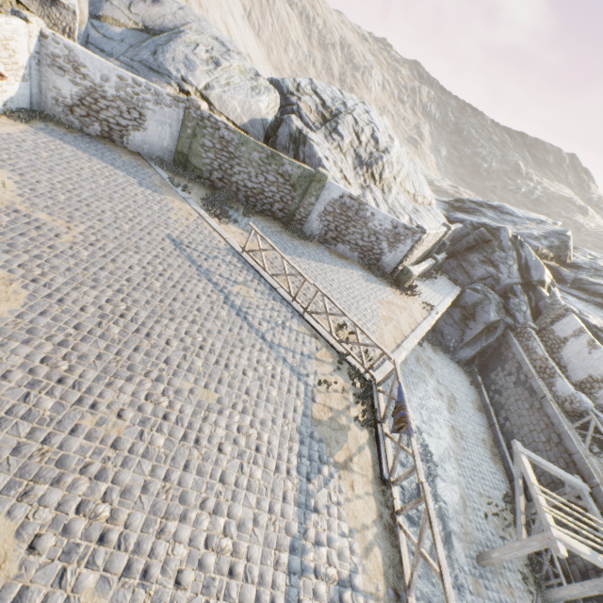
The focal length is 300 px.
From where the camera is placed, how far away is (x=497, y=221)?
27.1 meters

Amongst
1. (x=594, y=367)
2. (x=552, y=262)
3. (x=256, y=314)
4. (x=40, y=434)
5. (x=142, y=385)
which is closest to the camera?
(x=40, y=434)

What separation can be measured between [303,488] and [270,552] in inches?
50.5

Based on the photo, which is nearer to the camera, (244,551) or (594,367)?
(244,551)

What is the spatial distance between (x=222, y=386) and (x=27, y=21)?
14745 mm

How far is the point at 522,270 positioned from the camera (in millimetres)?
21406

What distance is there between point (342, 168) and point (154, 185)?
1084cm

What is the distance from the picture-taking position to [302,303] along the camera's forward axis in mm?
10742

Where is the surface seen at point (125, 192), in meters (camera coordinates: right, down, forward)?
(-6.56, -4.06, 11.25)

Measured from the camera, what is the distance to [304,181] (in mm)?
14531

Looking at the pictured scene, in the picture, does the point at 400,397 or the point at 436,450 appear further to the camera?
the point at 436,450

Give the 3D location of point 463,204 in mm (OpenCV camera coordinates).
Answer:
(16698, -9980, 31156)

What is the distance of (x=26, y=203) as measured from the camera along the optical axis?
337 inches

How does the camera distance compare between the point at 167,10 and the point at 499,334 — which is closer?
the point at 167,10

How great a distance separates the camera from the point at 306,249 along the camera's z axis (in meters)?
14.9

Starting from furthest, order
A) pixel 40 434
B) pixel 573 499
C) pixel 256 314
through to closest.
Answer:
pixel 573 499 > pixel 256 314 > pixel 40 434

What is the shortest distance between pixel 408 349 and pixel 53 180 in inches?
546

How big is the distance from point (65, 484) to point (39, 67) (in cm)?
1536

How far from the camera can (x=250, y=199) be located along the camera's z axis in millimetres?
15250

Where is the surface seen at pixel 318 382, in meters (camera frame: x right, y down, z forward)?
(0.49, 2.27, 8.50)

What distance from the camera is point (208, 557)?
4.76 m

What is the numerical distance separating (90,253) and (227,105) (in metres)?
11.0

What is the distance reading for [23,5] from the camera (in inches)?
448
